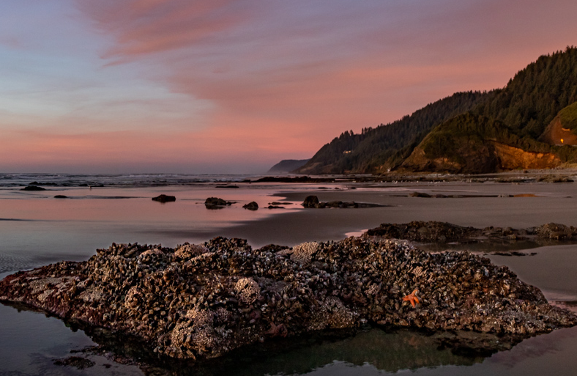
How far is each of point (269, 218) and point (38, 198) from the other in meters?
17.5

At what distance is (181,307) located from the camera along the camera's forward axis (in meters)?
4.97

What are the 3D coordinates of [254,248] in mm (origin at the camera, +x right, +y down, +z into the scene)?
(-827, 1454, 10484)

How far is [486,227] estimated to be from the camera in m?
13.3

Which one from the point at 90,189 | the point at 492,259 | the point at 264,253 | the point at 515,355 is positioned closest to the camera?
the point at 515,355

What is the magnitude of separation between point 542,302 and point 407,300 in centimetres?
177

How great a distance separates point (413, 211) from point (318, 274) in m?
14.4

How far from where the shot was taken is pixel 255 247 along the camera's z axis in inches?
417

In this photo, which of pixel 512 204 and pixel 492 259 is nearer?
pixel 492 259

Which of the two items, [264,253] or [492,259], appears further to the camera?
[492,259]

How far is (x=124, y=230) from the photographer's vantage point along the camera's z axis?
13.7m

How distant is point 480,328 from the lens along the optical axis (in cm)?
520

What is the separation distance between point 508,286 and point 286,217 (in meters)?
12.1

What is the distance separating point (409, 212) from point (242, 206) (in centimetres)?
875

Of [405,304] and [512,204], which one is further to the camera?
[512,204]

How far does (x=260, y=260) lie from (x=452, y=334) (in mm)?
2611

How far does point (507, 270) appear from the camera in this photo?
6.39 meters

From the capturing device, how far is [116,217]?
1732cm

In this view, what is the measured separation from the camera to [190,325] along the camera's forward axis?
458 cm

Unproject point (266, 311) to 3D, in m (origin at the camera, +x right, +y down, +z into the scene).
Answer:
(-0.26, 1.46, 5.13)

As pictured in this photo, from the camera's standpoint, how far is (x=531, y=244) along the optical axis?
428 inches

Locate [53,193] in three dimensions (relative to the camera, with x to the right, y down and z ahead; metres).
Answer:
(-18.48, 0.41, 33.33)

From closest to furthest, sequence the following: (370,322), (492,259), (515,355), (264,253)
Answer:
1. (515,355)
2. (370,322)
3. (264,253)
4. (492,259)
